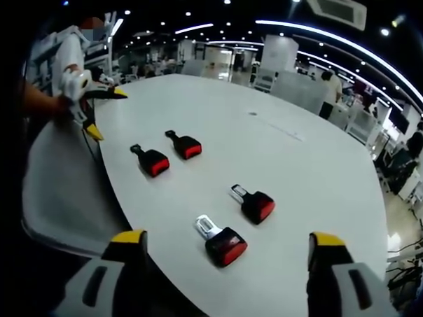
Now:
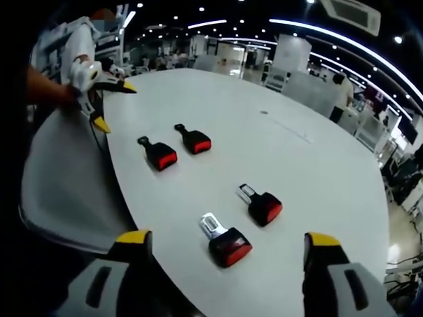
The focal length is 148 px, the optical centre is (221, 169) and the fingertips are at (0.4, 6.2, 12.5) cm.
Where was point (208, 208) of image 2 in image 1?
[202, 210]
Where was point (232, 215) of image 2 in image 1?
[225, 215]
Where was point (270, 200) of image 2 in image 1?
[262, 198]
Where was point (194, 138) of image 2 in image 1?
[185, 143]
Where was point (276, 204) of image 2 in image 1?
[269, 202]
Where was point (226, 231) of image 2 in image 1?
[221, 231]
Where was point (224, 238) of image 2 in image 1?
[219, 238]
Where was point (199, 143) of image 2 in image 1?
[190, 148]
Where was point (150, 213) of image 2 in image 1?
[146, 219]
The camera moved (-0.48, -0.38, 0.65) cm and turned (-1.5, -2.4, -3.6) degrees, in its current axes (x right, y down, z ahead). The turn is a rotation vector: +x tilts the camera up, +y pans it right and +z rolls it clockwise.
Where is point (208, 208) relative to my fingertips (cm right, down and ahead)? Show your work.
Same point in image 1: (202, 210)
Lens distortion: small
Corrected for the turn = (202, 210) rotated by (1.5, 2.4, 3.6) degrees = (206, 205)
Shift in y = 205 − 208 = -3 px, too small to triangulate
Depth by eye ≈ 25.1 cm
Right of the camera ≈ -2.3 cm
Down from the camera ≈ 6.8 cm
From the fingertips = (right, down, depth) − fingertips = (-2.3, 6.8, 25.1) − (0.4, 6.2, 12.5) = (-2.7, 0.6, 12.6) cm
Between the fingers? no
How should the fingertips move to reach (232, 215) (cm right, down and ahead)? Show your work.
Same point in image 1: (225, 215)
Lens distortion: small
Corrected for the turn = (225, 215) rotated by (1.5, 2.4, 3.6) degrees = (228, 211)
Shift in x = 228 − 232 = -4 px, too small to triangulate
Depth by eye ≈ 24.7 cm
Right of the camera = (x − centre x) × depth ÷ focal length = (232 − 221) × 24.7 ÷ 148 = 1.8 cm
Down from the camera = (y − centre y) × depth ÷ focal length = (215 − 169) × 24.7 ÷ 148 = 7.7 cm
From the fingertips = (right, down, depth) − fingertips = (1.8, 7.7, 24.7) − (0.4, 6.2, 12.5) = (1.4, 1.5, 12.2) cm
Between the fingers? no
